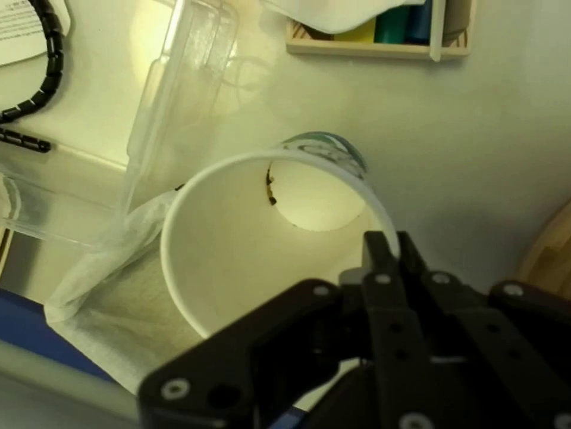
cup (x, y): (x=237, y=239)
